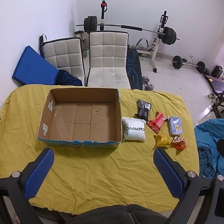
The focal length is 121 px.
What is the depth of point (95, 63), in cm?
124.8
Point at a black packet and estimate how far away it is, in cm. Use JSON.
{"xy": [143, 107], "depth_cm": 62.7}
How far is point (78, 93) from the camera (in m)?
0.575
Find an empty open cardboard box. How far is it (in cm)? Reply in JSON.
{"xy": [81, 117], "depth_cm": 59.3}
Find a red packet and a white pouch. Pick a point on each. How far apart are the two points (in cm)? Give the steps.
Red packet: pixel (156, 121), depth: about 56.8 cm
White pouch: pixel (133, 129), depth: about 52.3 cm
Offset in the image plane: about 13.6 cm
Depth offset = 56.8 - 52.3 = 4.5 cm
Distance = sqrt(offset in the image plane^2 + depth offset^2) = sqrt(13.6^2 + 4.5^2) = 14.3 cm
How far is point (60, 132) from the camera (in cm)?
55.0
